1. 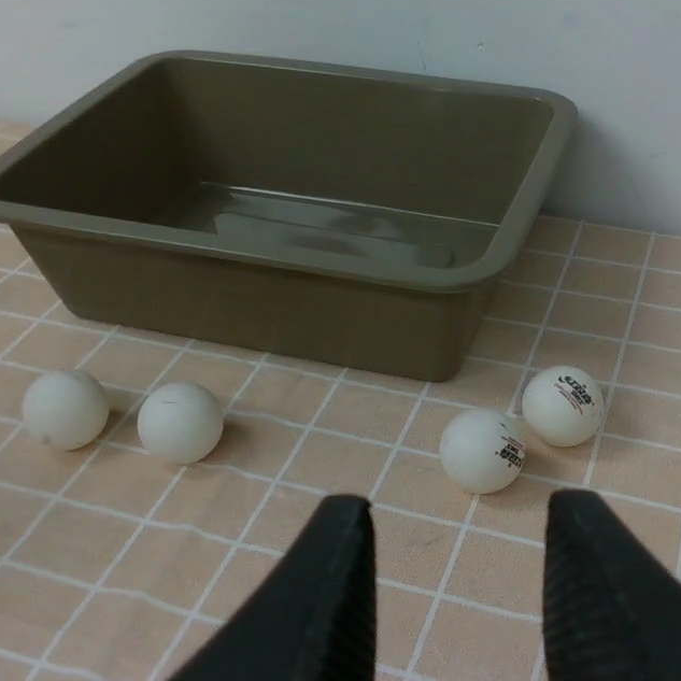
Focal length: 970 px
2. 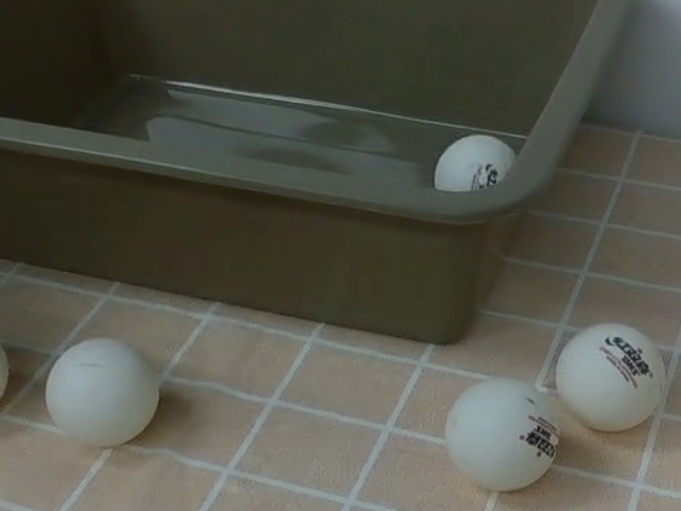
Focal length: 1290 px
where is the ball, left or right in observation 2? right
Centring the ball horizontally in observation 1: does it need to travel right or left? right
